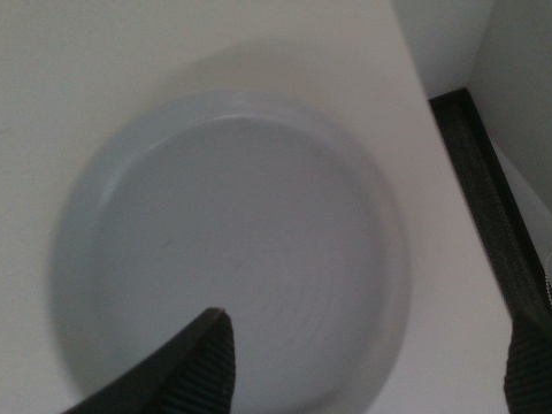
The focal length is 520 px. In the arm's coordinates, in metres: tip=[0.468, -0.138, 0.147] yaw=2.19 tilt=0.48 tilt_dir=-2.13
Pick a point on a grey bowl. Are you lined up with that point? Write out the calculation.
Grey bowl: at (229, 240)
Spot straight below the gripper: (413, 292)
Offset right in the image: about -0.096 m
Offset up in the image: about 0.025 m
Image right, in the arm's axes = (cos(yaw), sin(yaw)) = (cos(2.19), sin(2.19)) = (-0.580, 0.814)
Image up, in the arm's axes = (-sin(yaw), cos(yaw)) = (-0.814, -0.580)
Move = offset right * image right + offset up * image up = -0.096 * (-0.580, 0.814) + 0.025 * (-0.814, -0.580) = (0.035, -0.093) m
Goal = tip + move = (0.468, -0.138) + (0.035, -0.093) = (0.503, -0.231) m
Length of the move = sqrt(0.035^2 + (-0.093)^2) = 0.099 m
Lined up (within 0.02 m)? 0.099 >= 0.02, so no
